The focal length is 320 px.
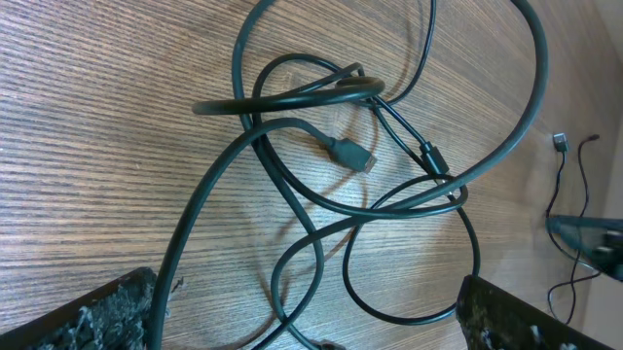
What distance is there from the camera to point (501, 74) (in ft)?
1.057

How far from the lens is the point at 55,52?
10.7cm

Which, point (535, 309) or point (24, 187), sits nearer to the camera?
point (535, 309)

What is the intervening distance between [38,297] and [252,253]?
0.085 metres

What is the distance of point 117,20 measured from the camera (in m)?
0.117

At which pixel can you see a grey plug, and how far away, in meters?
(355,155), 0.192 meters

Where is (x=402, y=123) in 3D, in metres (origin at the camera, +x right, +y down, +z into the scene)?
(0.064, -0.037, 0.223)

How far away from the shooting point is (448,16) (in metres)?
0.250

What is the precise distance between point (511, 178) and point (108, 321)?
1.353 ft

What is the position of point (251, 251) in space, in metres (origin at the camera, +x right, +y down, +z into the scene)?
(-0.032, 0.039, 0.164)

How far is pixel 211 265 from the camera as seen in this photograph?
5.96 inches

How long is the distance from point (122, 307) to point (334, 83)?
0.486 ft

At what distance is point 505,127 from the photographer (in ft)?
1.124

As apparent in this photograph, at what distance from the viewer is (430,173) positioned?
0.240m

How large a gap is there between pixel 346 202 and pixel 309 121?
5.9 cm

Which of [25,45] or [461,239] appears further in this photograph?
[461,239]

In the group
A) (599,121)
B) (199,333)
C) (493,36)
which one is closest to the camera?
(199,333)

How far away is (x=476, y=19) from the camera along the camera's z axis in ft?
0.914

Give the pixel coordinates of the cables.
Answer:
(321,194)
